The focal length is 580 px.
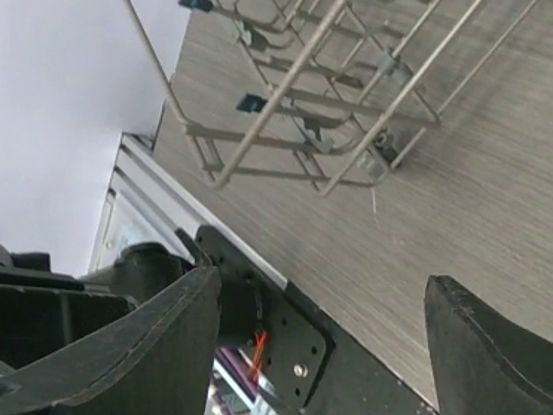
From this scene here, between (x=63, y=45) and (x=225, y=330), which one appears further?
(x=63, y=45)

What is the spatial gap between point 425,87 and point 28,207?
496 mm

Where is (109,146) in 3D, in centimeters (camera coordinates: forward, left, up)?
(70.9, 19.6, 7.2)

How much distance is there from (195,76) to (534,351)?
55.1 centimetres

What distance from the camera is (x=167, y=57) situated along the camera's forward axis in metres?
0.652

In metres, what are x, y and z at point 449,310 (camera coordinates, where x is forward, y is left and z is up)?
(0.114, -0.035, -0.021)

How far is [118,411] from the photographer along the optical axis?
0.080 meters

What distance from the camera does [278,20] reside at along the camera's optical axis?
19.33 inches

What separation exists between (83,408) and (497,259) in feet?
1.013

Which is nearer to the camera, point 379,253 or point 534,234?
point 534,234

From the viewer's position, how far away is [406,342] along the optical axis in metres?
0.387

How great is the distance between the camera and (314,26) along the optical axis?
17.84 inches

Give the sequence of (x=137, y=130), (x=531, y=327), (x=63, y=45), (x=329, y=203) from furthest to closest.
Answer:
(x=137, y=130) > (x=63, y=45) > (x=329, y=203) > (x=531, y=327)

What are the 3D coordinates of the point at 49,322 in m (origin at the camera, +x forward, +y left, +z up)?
(0.200, 0.075, -0.038)

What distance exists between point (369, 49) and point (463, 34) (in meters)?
0.074

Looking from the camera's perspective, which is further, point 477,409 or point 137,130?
point 137,130

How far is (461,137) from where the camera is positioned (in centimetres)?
35.9

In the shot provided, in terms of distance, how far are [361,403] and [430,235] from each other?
135 mm

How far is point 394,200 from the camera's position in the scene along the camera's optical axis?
39.9cm

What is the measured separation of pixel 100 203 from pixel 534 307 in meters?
0.558

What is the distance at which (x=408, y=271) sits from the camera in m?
0.388

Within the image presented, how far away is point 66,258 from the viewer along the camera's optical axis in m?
0.745

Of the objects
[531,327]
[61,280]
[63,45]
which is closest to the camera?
[61,280]
